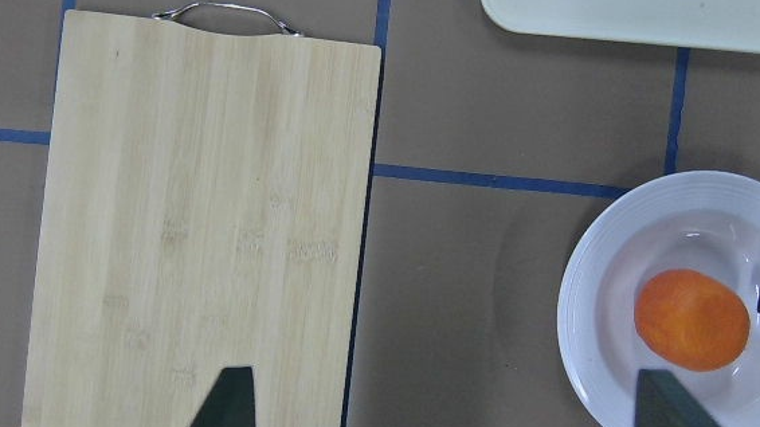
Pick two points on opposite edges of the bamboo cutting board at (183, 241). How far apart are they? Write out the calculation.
Physical size ≈ 24.3 cm
Opposite edges: (42, 226), (357, 261)
Apparent size = √((357 − 42)² + (261 − 226)²) = 317 px
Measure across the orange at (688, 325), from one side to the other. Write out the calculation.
Physical size ≈ 6.6 cm
Opposite edges: (671, 362), (712, 279)
Apparent size = √((712 − 671)² + (362 − 279)²) = 93 px
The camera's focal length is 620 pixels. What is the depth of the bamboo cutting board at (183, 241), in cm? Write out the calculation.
Distance = focal length × physical size / apparent size = 620 × 24.3 / 317 = 47.5 cm
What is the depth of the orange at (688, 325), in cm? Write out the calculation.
Distance = focal length × physical size / apparent size = 620 × 6.6 / 93 = 44.0 cm
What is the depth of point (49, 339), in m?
0.478
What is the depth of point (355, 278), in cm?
48.4
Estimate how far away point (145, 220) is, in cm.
47.9
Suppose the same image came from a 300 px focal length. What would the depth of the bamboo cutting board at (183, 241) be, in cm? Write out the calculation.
Distance = focal length × physical size / apparent size = 300 × 24.3 / 317 = 23.0 cm
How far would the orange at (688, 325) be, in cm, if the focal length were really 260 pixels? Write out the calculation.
Distance = focal length × physical size / apparent size = 260 × 6.6 / 93 = 18.5 cm
